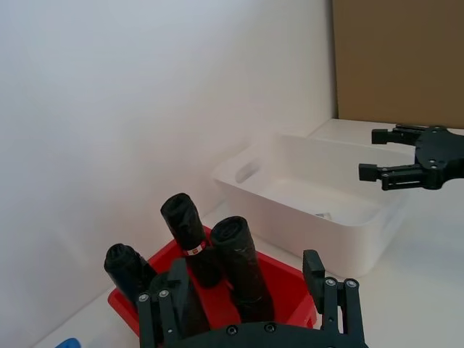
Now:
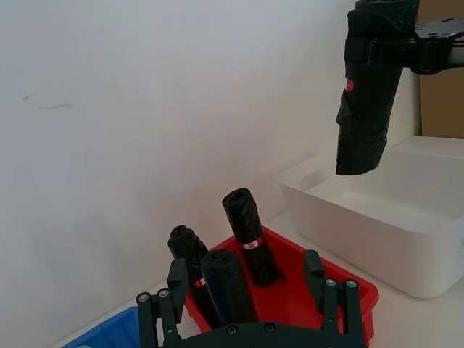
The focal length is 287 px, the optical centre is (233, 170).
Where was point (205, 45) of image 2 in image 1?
[124, 32]
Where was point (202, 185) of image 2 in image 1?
[134, 189]
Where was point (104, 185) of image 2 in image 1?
[13, 203]
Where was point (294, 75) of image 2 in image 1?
[223, 64]
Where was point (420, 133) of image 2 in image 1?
[337, 116]
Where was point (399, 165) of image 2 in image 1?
[325, 154]
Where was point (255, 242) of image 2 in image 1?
[199, 247]
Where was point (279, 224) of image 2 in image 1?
[217, 217]
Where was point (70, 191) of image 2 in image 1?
out of view
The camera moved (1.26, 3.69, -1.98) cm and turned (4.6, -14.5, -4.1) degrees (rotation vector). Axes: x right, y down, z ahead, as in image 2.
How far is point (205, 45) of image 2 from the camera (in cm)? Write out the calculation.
In image 1: (124, 32)
Lens distortion: small
With the camera's turn undone = (124, 32) rotated by (-4.6, 14.5, 4.1) degrees = (212, 62)
Parallax in y = 62 - 45 = 17 px
Pixels from centre = 62 - 170 = -108 px
Depth = (focal length * move down - pixels from centre * move ahead) / parallax = (287 * 3.69 - (-108) * (-1.98)) / 17 = (1059.03 - 213.84) / 17 = 845.19 / 17 = 49.7 cm
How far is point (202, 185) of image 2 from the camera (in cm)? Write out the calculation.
In image 1: (134, 189)
Lens distortion: small
With the camera's turn undone = (134, 189) rotated by (-4.6, 14.5, 4.1) degrees = (208, 206)
Parallax in y = 206 - 185 = 21 px
Pixels from centre = 206 - 170 = 36 px
Depth = (focal length * move down - pixels from centre * move ahead) / parallax = (287 * 3.69 - 36 * (-1.98)) / 21 = (1059.03 - (-71.28)) / 21 = 1130.31 / 21 = 53.8 cm
